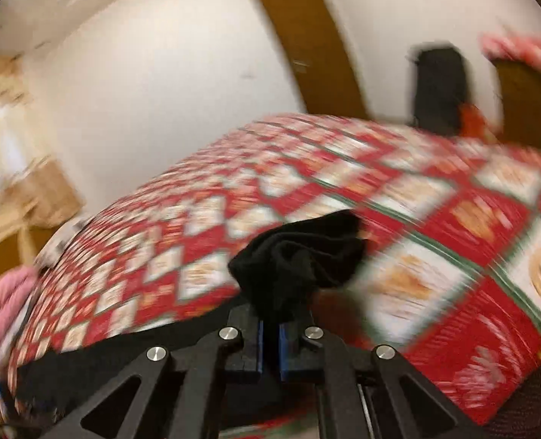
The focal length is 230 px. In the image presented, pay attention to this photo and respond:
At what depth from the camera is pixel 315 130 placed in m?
0.773

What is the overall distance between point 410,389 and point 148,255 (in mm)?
555

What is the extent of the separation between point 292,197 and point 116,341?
394 millimetres

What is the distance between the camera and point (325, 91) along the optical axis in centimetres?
230.2

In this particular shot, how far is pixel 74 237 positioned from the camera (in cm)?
106.8

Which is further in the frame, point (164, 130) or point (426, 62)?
point (164, 130)

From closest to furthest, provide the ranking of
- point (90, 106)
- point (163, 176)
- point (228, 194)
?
point (228, 194)
point (163, 176)
point (90, 106)

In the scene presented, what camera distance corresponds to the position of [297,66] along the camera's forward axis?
6.952 feet

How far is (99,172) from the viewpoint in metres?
1.881

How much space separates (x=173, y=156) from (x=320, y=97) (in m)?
1.713

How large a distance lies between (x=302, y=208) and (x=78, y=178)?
7.915ft

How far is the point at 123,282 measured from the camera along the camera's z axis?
1.459 ft

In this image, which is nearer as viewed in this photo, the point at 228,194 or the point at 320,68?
the point at 228,194

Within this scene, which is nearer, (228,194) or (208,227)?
(208,227)

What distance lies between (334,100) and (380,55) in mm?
795

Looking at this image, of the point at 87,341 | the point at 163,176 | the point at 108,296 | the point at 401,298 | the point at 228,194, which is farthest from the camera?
the point at 163,176

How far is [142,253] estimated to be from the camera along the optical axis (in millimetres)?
522

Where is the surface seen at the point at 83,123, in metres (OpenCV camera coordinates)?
(-1.869, -0.988, 1.642)

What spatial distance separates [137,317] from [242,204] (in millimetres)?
316

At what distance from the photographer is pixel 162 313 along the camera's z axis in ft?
0.977

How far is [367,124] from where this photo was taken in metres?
0.684

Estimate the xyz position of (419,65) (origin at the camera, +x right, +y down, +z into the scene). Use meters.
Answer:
(1.314, -1.364, 1.399)

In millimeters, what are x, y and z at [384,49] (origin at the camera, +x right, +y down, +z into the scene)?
(1189, -1778, 1732)
